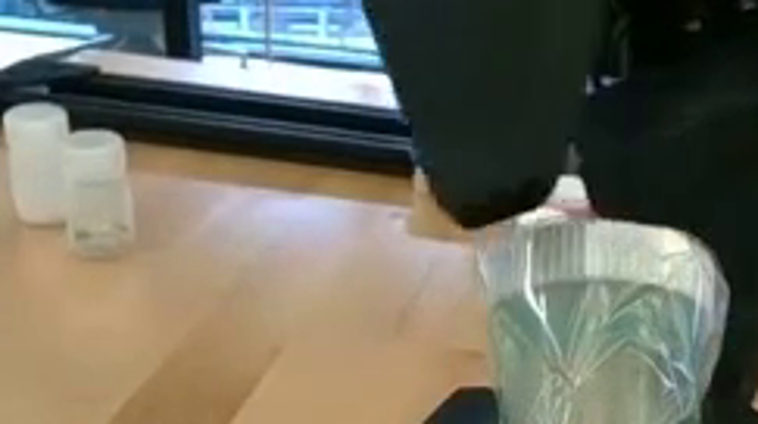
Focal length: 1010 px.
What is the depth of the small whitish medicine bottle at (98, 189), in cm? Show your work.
Actual span ≈ 6.7 cm
Edge pixels: (95, 131), (102, 255)
Span in the image = √((102 − 95)² + (255 − 131)²) = 124 px
Distance from the camera = focal length × actual span ÷ span in the image = 1010 × 6.7 ÷ 124 = 54.6 cm
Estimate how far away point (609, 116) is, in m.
0.169
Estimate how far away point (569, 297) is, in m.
0.105
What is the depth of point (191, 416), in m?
0.429
